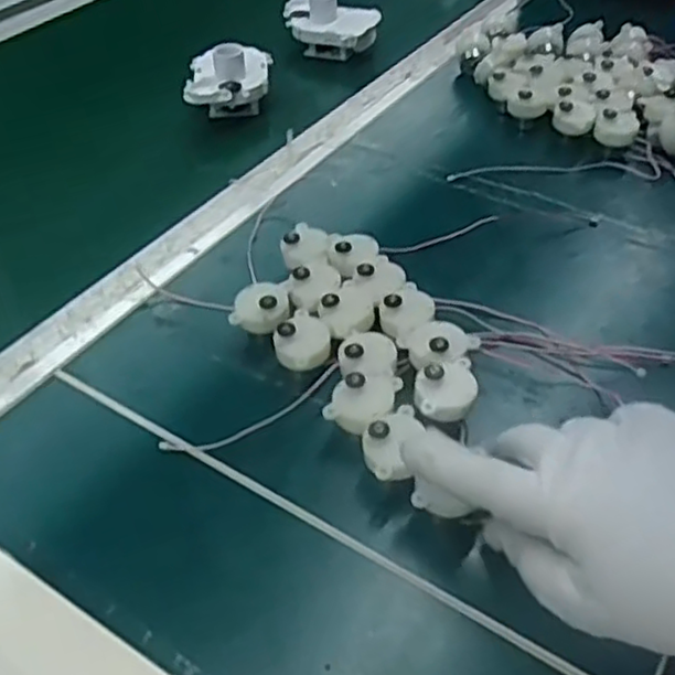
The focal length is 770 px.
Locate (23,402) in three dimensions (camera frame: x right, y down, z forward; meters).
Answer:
(-0.181, 0.037, 0.434)

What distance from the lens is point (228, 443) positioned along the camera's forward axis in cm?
41.0

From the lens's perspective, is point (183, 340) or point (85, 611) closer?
point (85, 611)

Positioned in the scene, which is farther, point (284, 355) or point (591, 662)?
point (284, 355)

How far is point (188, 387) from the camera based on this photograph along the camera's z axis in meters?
0.442

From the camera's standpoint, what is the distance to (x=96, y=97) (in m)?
0.986

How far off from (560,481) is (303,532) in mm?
128

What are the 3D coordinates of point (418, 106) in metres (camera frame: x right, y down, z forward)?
(0.072, -0.205, 0.684)

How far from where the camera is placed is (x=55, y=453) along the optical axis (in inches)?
16.06

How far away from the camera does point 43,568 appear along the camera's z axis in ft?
1.171

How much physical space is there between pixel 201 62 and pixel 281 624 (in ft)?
1.676

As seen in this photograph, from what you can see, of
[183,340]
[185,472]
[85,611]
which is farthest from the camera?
[183,340]

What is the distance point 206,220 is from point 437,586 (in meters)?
0.319

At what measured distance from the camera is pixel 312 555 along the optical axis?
363 millimetres

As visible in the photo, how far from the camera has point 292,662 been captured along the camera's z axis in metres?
0.327

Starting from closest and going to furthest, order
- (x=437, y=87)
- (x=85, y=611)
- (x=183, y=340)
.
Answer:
(x=85, y=611) < (x=183, y=340) < (x=437, y=87)

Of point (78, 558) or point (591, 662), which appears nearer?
point (591, 662)

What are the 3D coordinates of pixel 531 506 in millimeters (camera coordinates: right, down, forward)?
(78, 68, 312)

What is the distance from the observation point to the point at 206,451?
40.6cm

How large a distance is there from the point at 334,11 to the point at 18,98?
1.419 ft

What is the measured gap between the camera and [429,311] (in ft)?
1.464

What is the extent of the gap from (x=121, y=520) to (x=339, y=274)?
7.59 inches

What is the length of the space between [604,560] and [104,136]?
2.920 ft
